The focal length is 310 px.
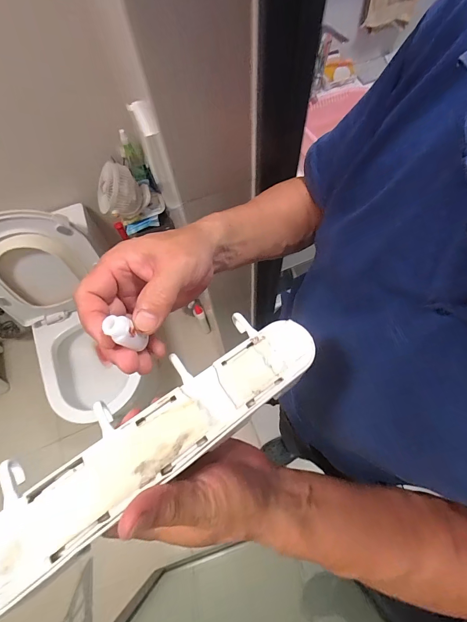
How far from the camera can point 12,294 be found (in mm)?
1084

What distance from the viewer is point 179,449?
0.220m

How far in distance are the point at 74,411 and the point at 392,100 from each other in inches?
48.64

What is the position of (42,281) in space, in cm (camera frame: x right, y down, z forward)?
(-63.6, -10.3, 108.3)

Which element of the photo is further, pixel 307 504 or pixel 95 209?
pixel 95 209

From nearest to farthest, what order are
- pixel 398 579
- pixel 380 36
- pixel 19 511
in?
pixel 19 511 < pixel 398 579 < pixel 380 36

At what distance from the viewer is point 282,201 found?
1.255ft

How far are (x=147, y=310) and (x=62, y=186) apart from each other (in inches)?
39.54

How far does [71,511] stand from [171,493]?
0.198 ft

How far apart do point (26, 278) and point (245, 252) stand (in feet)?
3.209

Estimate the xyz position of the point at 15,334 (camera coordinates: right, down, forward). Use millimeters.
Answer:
(-1004, 103, 1521)

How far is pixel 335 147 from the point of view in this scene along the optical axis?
0.342 metres

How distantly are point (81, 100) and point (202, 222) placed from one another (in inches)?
27.86

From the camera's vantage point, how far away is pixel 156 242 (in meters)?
0.262

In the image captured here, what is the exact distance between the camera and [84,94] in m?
0.739

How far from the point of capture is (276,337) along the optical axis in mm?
259

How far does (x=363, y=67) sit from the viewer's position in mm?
974

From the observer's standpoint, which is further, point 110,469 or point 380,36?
point 380,36

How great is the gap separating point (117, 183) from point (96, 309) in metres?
0.743

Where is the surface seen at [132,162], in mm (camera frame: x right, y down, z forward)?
(-336, -500, 1037)

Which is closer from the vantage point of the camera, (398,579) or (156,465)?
(156,465)

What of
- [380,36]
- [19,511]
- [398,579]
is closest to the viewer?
[19,511]

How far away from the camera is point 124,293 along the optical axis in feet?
0.886
